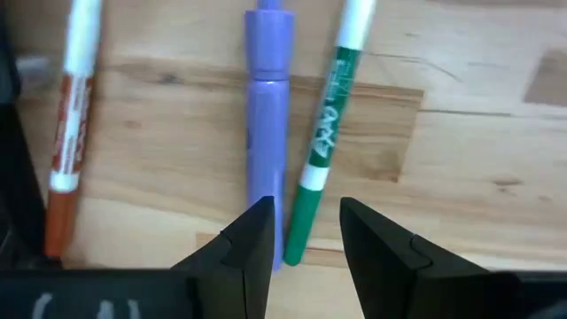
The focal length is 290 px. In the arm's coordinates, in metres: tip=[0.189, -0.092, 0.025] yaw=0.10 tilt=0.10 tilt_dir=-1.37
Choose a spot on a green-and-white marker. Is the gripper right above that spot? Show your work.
Green-and-white marker: at (325, 138)
Where the gripper would land: (308, 186)
Gap right in the image ≈ 0.006 m
Gap up in the image ≈ 0.022 m
Image right, in the arm's axes = (cos(yaw), sin(yaw)) = (cos(0.10), sin(0.10)) = (0.995, 0.100)
Image up, in the arm's axes = (-sin(yaw), cos(yaw)) = (-0.100, 0.995)
Move = gap right * image right + gap up * image up = 0.006 * (0.995, 0.100) + 0.022 * (-0.100, 0.995) = (0.004, 0.022) m
New position = tip + move = (0.189, -0.092) + (0.004, 0.022) = (0.193, -0.070) m
Distance to move = sqrt(0.004^2 + 0.022^2) = 0.022 m
Lined up (within 0.02 m)? 0.022 >= 0.02, so no
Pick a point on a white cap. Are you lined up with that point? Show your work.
White cap: at (357, 26)
Where the gripper would land: (308, 186)
Gap right in the image ≈ 0.016 m
Gap up in the image ≈ 0.065 m
Image right, in the arm's axes = (cos(yaw), sin(yaw)) = (cos(0.10), sin(0.10)) = (0.995, 0.100)
Image up, in the arm's axes = (-sin(yaw), cos(yaw)) = (-0.100, 0.995)
Move = gap right * image right + gap up * image up = 0.016 * (0.995, 0.100) + 0.065 * (-0.100, 0.995) = (0.009, 0.066) m
New position = tip + move = (0.189, -0.092) + (0.009, 0.066) = (0.198, -0.026) m
Distance to move = sqrt(0.009^2 + 0.066^2) = 0.067 m
Lined up (within 0.02 m)? 0.067 >= 0.02, so no
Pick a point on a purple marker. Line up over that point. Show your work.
Purple marker: at (268, 20)
Where the gripper would land: (308, 186)
Gap right in the image ≈ -0.016 m
Gap up in the image ≈ 0.066 m
Image right, in the arm's axes = (cos(yaw), sin(yaw)) = (cos(0.10), sin(0.10)) = (0.995, 0.100)
Image up, in the arm's axes = (-sin(yaw), cos(yaw)) = (-0.100, 0.995)
Move = gap right * image right + gap up * image up = -0.016 * (0.995, 0.100) + 0.066 * (-0.100, 0.995) = (-0.023, 0.064) m
New position = tip + move = (0.189, -0.092) + (-0.023, 0.064) = (0.166, -0.028) m
Distance to move = sqrt((-0.023)^2 + 0.064^2) = 0.068 m
Already lined up (within 0.02 m)? 0.068 >= 0.02, so no
